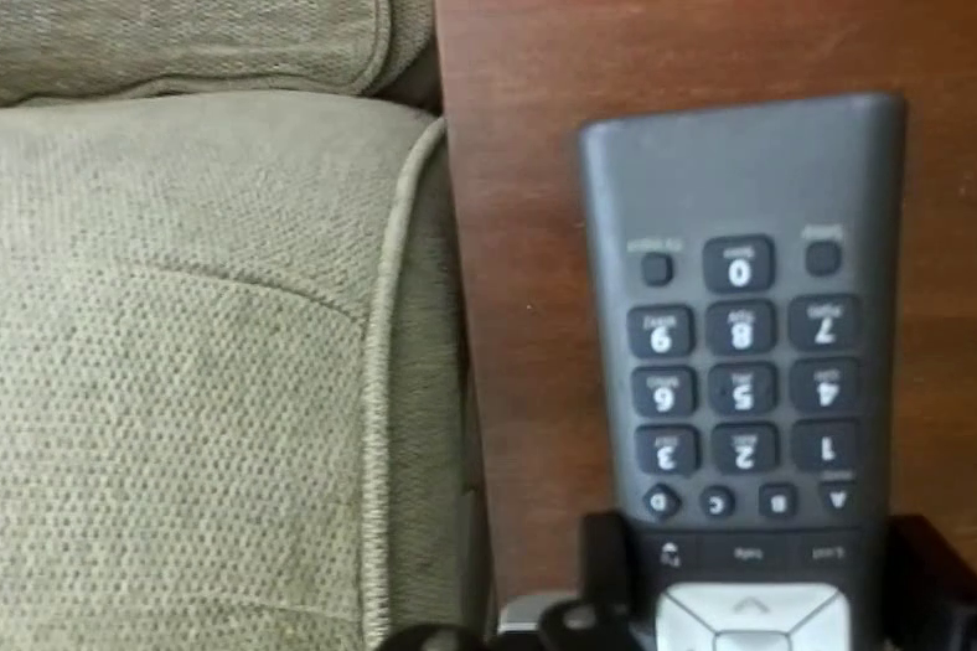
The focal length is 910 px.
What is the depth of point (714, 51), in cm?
35.9
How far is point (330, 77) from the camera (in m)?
0.474
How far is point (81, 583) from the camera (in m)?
0.253
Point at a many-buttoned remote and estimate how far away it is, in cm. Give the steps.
Pixel: (743, 196)
Edges: (610, 419), (887, 429)
Size in pixels = √((887 − 610)² + (429 − 419)²) = 277 px
Physical size ≈ 4.5 cm
Distance = focal length × physical size / size in pixels = 910 × 4.5 / 277 = 14.8 cm
